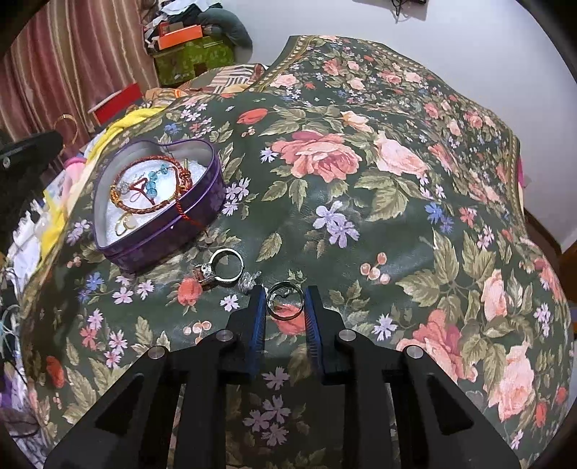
- From the camera, how far is the spot at <321, 336>?
- 7.8cm.
- How much distance separates the camera from the spot at <376, 255>?
- 11.8cm.
- What's the distance to the spot at <236, 407> from the camera position?
- 8.7cm.
- Under 16cm from the camera, the spot at <382, 273>?
- Yep.
- What depth does the camera see the spot at <335, 329> at?
- 8.1cm.
